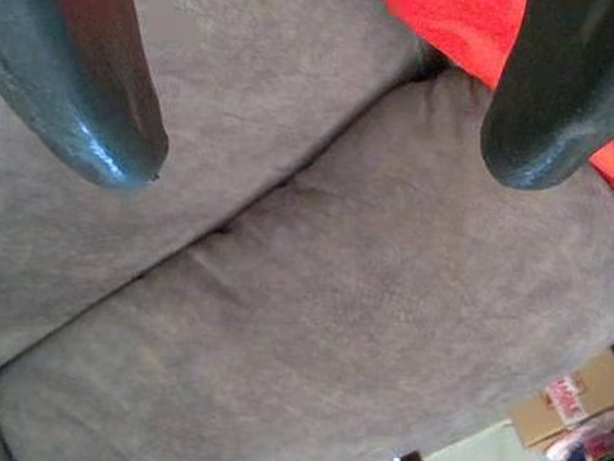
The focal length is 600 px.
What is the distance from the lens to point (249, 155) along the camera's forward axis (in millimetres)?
392

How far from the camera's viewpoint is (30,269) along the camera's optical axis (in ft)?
1.386

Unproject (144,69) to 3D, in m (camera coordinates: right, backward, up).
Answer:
(-0.026, -0.093, 0.025)

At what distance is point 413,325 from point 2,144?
0.271m

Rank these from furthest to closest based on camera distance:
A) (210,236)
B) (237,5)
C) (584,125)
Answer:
(210,236) > (237,5) > (584,125)

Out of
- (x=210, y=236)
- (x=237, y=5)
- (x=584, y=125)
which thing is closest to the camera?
(x=584, y=125)

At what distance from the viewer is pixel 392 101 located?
38.4 centimetres

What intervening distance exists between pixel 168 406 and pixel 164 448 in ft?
0.145

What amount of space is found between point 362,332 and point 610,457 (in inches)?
30.08

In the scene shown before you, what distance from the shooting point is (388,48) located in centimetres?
37.8

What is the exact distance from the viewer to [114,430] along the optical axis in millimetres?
490

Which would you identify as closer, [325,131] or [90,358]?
[325,131]

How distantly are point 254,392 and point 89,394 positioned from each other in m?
0.151

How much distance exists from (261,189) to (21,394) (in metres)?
0.293

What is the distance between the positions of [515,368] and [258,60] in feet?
0.901

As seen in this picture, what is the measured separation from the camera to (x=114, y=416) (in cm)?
48.6

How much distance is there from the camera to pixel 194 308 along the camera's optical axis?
0.438 m

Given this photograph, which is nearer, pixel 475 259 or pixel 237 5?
pixel 237 5

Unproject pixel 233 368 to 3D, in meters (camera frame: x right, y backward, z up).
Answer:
(-0.053, -0.433, -0.100)

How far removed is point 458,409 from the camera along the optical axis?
17.54 inches

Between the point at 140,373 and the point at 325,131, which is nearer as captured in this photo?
the point at 325,131

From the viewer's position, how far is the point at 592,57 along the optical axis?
6.8cm

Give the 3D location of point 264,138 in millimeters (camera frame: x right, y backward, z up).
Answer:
(-27, -386, 60)
